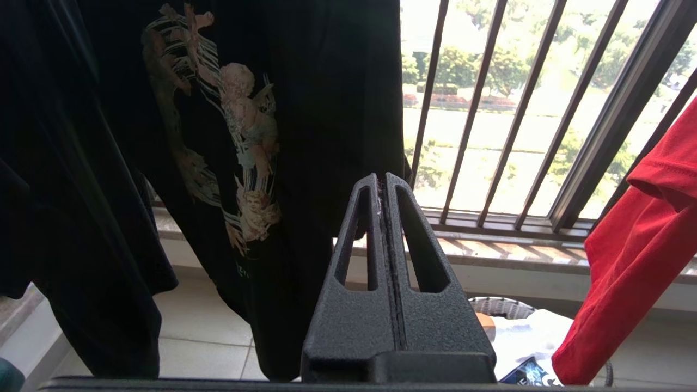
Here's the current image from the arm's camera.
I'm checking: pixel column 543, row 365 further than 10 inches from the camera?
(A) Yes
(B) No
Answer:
A
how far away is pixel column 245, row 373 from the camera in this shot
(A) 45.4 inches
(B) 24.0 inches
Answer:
A
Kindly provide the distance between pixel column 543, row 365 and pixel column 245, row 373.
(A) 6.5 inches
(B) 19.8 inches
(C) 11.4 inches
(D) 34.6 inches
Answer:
D
